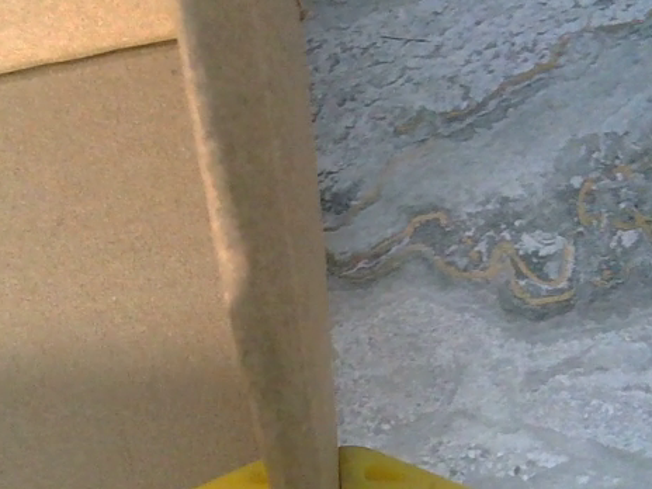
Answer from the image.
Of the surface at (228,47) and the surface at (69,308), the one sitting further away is the surface at (69,308).
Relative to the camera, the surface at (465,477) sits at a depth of 15 cm.
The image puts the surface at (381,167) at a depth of 16 cm.
